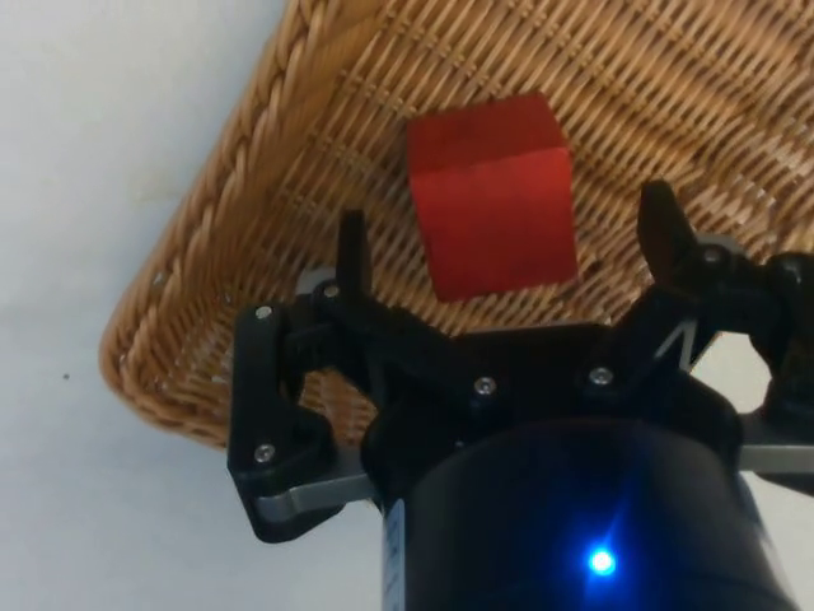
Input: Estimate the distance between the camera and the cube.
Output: 24 cm
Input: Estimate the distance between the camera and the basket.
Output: 26 cm
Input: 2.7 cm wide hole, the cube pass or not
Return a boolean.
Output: false
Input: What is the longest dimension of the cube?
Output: 7 cm
